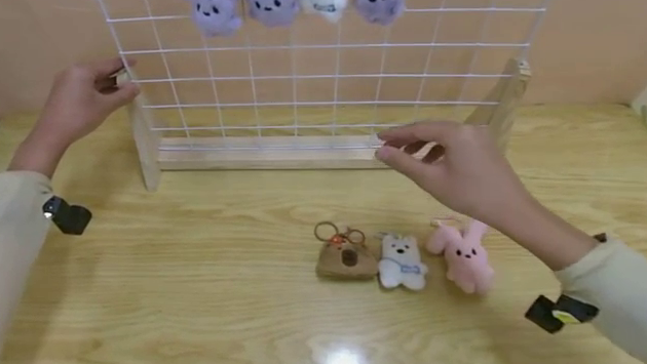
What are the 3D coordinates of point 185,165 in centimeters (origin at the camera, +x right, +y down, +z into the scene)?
(-19.5, -2.4, 67.6)

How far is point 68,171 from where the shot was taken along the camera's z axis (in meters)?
0.687

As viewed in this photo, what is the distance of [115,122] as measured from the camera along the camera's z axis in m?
0.761

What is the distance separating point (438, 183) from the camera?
433 millimetres

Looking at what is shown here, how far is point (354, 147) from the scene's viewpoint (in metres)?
0.687

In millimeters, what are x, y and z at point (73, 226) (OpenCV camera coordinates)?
(-254, 52, 484)

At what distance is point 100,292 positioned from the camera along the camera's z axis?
1.895 ft

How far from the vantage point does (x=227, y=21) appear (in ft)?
1.438

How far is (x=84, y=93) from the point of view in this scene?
1.558 feet

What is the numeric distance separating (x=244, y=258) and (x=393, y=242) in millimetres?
180

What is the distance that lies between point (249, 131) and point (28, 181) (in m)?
0.318

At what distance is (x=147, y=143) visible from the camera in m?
0.625

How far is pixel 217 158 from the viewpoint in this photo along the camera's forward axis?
0.676 meters

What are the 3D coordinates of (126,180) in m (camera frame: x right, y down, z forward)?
(-0.281, 0.001, 0.676)
